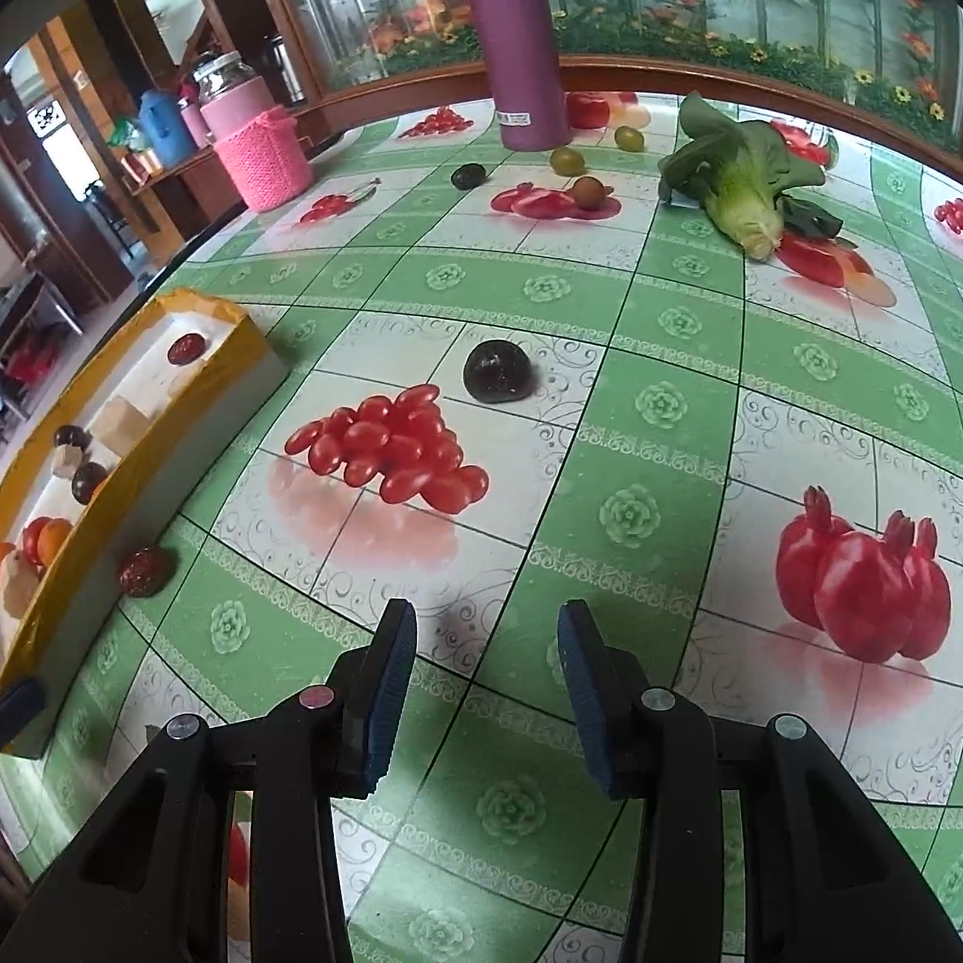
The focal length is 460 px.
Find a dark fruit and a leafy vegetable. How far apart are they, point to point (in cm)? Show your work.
Dark fruit: pixel (499, 375), depth ≈ 16.5 cm
Leafy vegetable: pixel (734, 167), depth ≈ 17.9 cm
Gap across the image ≈ 19.7 cm
Depth gap = 17.9 − 16.5 = 1.4 cm
Total distance = √(gap across the image² + depth gap²) = √(19.7² + 1.4²) = 19.7 cm
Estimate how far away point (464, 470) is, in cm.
16.6
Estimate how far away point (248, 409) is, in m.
0.201
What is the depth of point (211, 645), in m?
0.151
